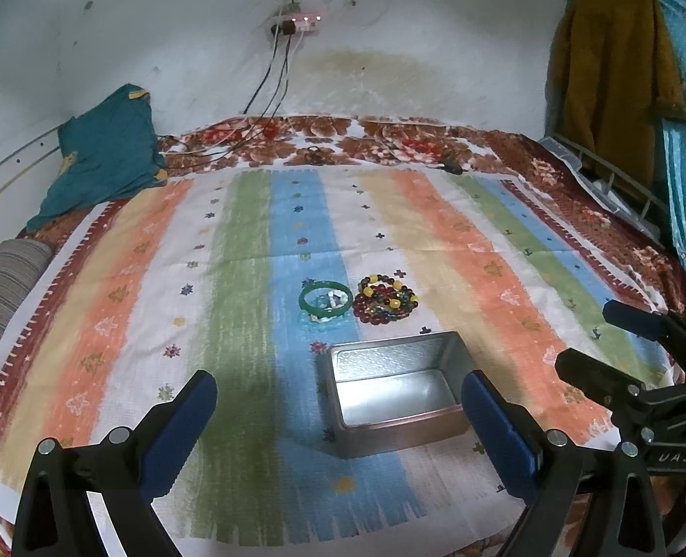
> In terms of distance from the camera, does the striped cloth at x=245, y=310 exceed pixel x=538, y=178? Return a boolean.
false
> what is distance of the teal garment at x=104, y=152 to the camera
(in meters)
0.669 meters
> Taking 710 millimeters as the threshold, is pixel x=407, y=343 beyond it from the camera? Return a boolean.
false
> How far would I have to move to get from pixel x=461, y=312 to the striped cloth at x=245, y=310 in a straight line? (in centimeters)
30.8 centimeters
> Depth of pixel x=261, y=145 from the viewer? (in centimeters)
89.8 centimeters
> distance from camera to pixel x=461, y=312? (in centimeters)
42.0 centimeters
